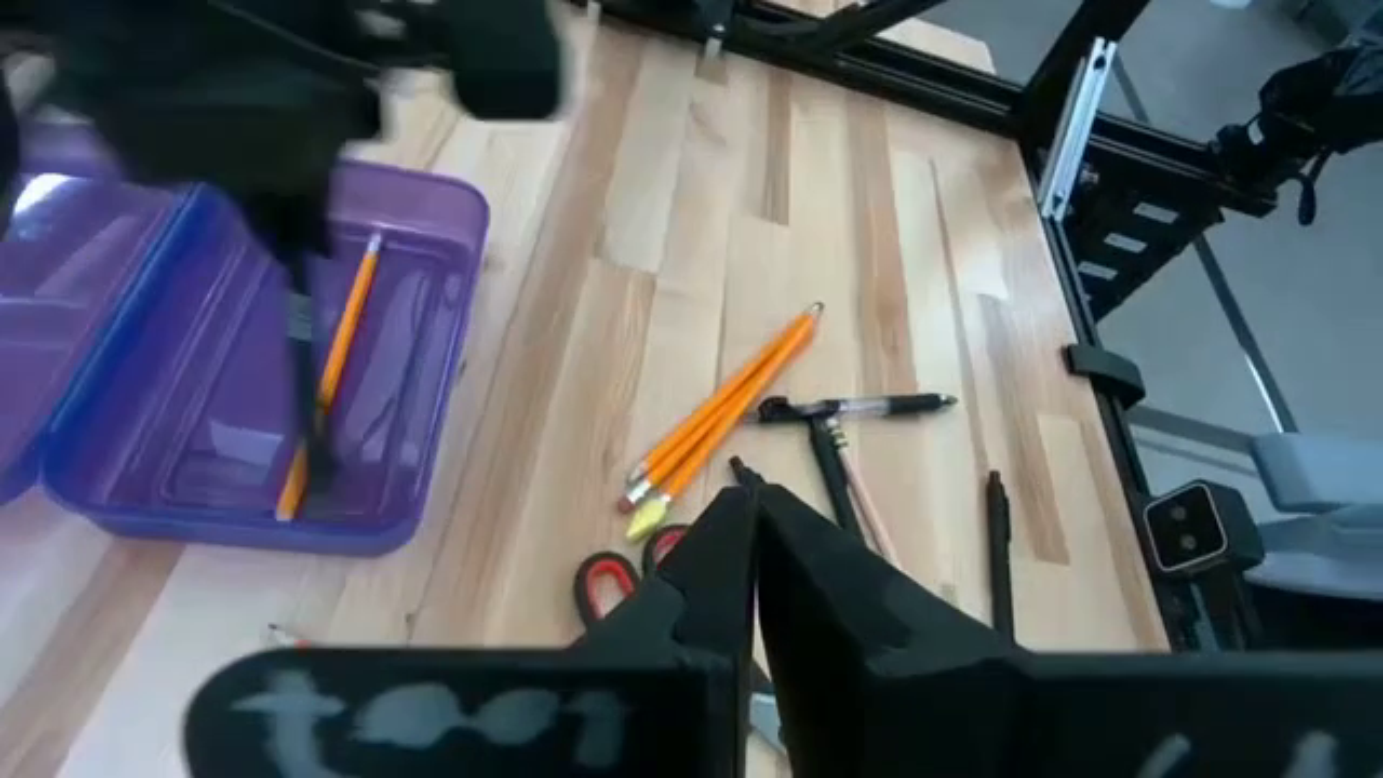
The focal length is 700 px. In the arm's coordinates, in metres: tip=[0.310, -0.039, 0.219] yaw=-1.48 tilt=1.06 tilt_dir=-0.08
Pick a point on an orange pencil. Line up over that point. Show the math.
Orange pencil: at (336, 357)
Spot straight below the gripper: below the image
Error right in the image ~ -0.139 m
Error up in the image ~ 0.182 m
Image right, in the arm's axes = (cos(yaw), sin(yaw)) = (cos(-1.48), sin(-1.48)) = (0.091, -0.996)
Image up, in the arm's axes = (-sin(yaw), cos(yaw)) = (0.996, 0.091)
Move = error right * image right + error up * image up = -0.139 * (0.091, -0.996) + 0.182 * (0.996, 0.091) = (0.169, 0.155) m
Goal = tip + move = (0.310, -0.039) + (0.169, 0.155) = (0.479, 0.116) m
Distance to move = sqrt(0.169**2 + 0.155**2) = 0.229 m
Already lined up (within 0.02 m)? 0.229 >= 0.02, so no
